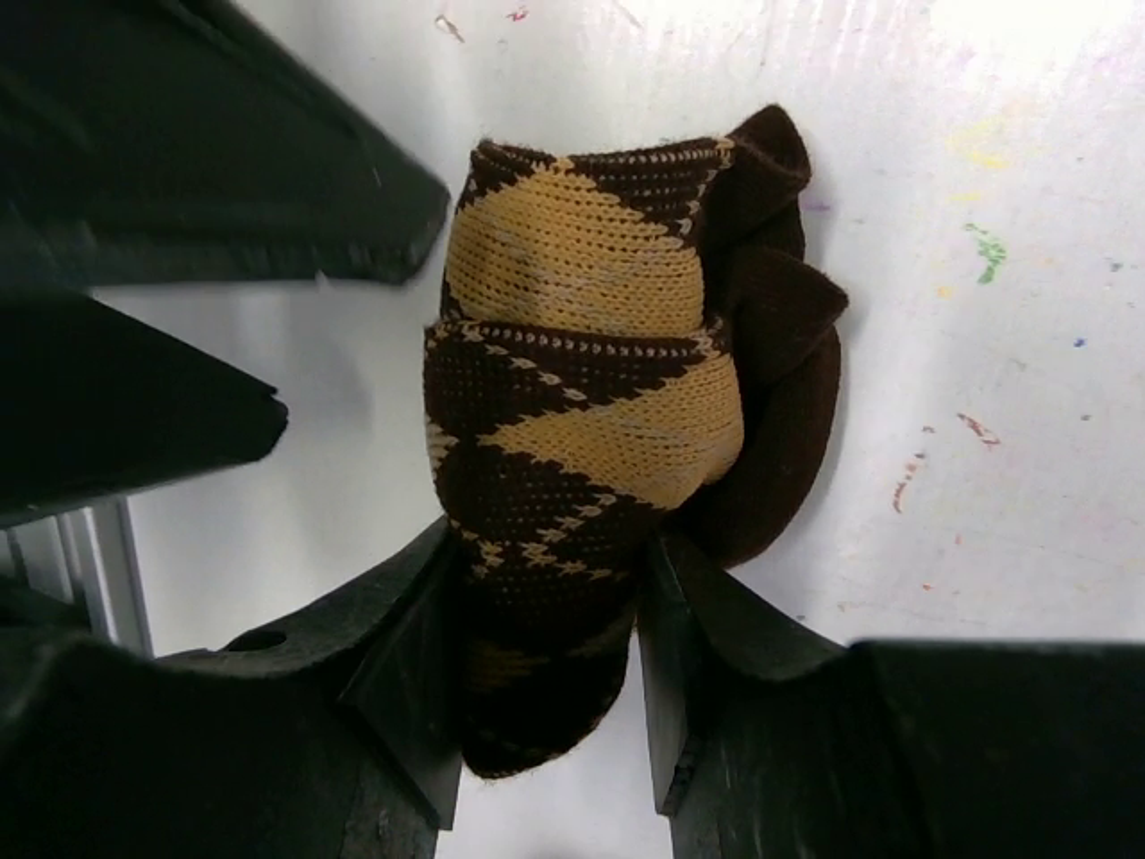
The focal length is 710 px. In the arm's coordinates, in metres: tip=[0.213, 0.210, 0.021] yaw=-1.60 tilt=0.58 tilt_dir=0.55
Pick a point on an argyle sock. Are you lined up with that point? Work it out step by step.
Argyle sock: pixel (591, 412)
Where the gripper would land: (561, 513)
Gap right in the picture: about 0.017 m
Gap up in the picture: about 0.037 m
Picture right, in the arm's axes = (cos(yaw), sin(yaw)) = (cos(-1.60), sin(-1.60)) = (-0.029, -1.000)
Picture up, in the arm's axes = (-sin(yaw), cos(yaw)) = (1.000, -0.029)
Move = gap right * picture right + gap up * picture up = 0.017 * (-0.029, -1.000) + 0.037 * (1.000, -0.029) = (0.037, -0.018) m
Goal = tip + move = (0.213, 0.210) + (0.037, -0.018) = (0.250, 0.192) m
Length of the move = sqrt(0.037^2 + (-0.018)^2) = 0.041 m
Lined up (within 0.02 m)? 0.041 >= 0.02, so no
